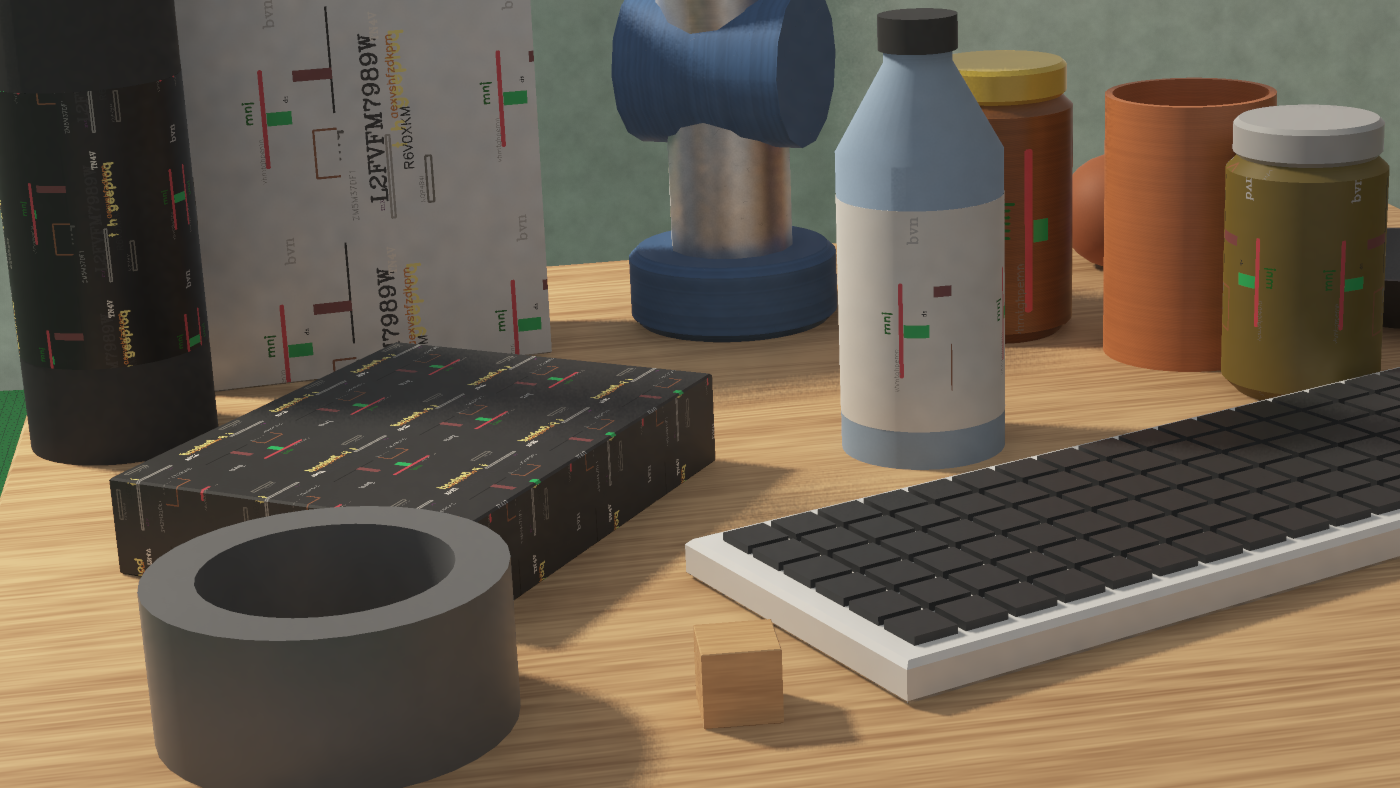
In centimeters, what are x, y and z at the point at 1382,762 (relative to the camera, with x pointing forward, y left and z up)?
(66.3, -18.8, -10.2)

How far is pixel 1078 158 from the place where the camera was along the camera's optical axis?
431.4cm

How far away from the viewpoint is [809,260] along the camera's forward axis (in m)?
1.10

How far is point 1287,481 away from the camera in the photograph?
0.84m

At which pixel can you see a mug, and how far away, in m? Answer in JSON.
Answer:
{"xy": [1168, 217], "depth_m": 1.006}

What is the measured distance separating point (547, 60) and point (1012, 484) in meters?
3.46

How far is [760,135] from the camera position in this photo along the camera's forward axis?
3.545 ft

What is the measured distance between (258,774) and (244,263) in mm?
415

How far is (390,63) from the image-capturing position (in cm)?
103.5

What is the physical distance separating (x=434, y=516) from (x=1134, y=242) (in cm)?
39.6

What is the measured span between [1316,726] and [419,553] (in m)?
0.27

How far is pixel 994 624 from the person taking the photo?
731 millimetres

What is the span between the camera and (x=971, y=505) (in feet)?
2.71

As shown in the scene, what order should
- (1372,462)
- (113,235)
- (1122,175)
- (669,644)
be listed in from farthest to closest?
(1122,175), (113,235), (1372,462), (669,644)

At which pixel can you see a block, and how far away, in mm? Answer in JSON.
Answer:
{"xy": [738, 674], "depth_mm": 697}

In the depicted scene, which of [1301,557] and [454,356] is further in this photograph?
[454,356]

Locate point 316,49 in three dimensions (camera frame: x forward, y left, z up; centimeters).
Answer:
(102.4, 16.3, 14.7)

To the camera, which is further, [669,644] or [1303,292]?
[1303,292]

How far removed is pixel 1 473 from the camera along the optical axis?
12.807 ft
